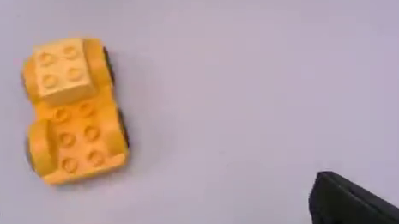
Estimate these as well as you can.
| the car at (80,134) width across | 52 mm |
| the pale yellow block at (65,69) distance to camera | 209 mm |
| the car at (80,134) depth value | 207 mm |
